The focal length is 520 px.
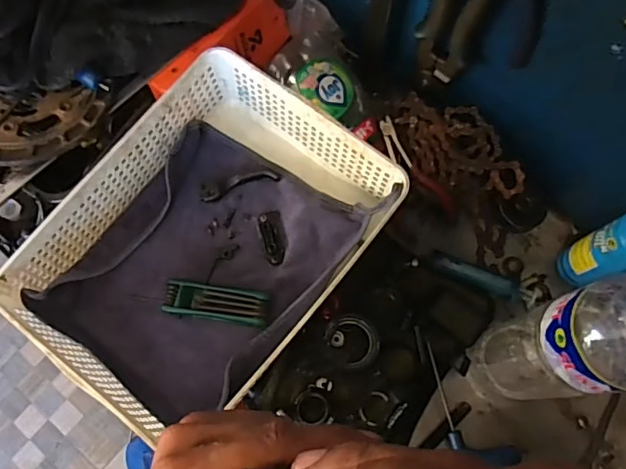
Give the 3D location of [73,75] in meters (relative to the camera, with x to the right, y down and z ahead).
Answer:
(-0.232, -0.150, 0.508)

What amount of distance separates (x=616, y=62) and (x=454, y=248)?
0.229m

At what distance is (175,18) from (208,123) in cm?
10.6

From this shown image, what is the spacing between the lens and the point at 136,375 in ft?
1.655

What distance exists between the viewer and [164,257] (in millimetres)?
548

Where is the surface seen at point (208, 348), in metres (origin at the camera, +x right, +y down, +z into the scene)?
(-0.106, 0.116, 0.508)

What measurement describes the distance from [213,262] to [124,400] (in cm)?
16.4

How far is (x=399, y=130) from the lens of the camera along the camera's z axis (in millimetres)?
589

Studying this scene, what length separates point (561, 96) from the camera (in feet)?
1.604

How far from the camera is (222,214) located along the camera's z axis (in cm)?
56.0

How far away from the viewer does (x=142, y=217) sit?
0.555m

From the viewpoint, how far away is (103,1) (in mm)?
535

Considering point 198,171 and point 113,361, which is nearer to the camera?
point 113,361

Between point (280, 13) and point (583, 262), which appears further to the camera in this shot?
point (280, 13)

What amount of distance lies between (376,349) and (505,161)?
0.237m

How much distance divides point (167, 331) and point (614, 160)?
45.4 cm

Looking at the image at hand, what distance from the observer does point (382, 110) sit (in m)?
0.602

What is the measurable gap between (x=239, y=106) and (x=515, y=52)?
0.929 feet

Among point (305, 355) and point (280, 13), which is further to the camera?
point (280, 13)

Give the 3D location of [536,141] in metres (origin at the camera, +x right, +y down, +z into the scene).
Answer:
(0.218, -0.088, 0.542)

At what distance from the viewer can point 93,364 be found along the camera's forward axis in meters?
0.482

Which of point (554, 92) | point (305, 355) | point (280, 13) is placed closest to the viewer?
point (554, 92)

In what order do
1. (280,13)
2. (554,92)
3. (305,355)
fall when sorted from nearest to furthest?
1. (554,92)
2. (305,355)
3. (280,13)
